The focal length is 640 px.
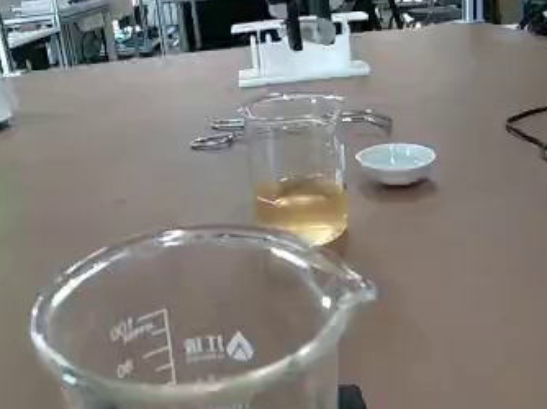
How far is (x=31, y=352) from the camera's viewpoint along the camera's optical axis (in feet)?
1.199

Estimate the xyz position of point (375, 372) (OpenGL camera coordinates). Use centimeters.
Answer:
(5.1, -8.4, -32.2)

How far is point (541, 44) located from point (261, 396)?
119.0 centimetres

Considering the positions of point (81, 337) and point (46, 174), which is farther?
point (46, 174)

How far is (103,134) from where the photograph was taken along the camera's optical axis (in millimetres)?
842

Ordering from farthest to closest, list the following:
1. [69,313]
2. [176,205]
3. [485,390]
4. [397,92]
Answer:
[397,92] → [176,205] → [485,390] → [69,313]

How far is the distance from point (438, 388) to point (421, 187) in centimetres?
27.1

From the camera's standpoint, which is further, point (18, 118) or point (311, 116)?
point (18, 118)

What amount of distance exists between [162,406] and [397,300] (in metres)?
0.283

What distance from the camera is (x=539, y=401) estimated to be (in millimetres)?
291

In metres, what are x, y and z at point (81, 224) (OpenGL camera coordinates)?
(-0.166, -0.018, -0.546)

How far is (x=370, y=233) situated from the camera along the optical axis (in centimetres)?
47.6

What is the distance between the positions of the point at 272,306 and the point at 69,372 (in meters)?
0.060

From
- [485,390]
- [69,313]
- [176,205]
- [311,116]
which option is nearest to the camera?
[69,313]

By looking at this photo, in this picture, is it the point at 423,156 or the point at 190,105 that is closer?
the point at 423,156

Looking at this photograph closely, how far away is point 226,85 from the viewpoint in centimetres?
108.6

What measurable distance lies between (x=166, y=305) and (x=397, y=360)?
0.194m

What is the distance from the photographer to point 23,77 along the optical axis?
56.16 inches

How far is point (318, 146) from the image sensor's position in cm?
44.4

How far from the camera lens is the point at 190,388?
0.117m

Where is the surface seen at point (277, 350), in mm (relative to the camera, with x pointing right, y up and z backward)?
(1, -38, -165)

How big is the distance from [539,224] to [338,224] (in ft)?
0.474

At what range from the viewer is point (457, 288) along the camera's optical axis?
0.389 metres
